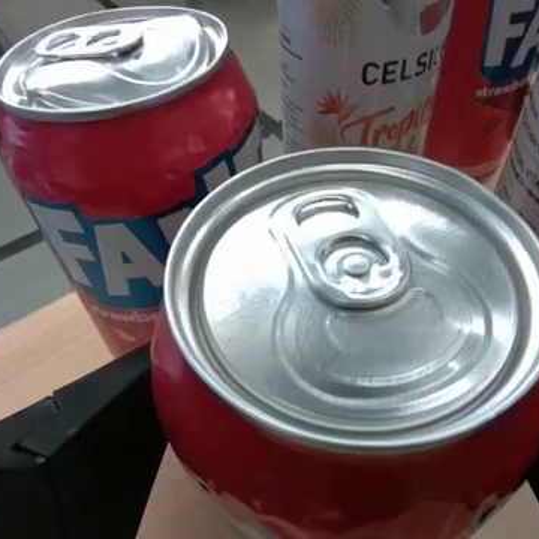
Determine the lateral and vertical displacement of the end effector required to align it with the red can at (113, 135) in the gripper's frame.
Left: 4.8 cm and up: 4.8 cm
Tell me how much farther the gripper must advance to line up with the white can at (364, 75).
6.5 cm
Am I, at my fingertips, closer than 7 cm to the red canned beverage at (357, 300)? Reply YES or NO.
YES
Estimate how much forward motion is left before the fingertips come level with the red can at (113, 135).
0.8 cm
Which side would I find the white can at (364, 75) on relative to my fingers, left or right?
Right
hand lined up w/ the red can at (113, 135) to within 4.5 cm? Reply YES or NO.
NO
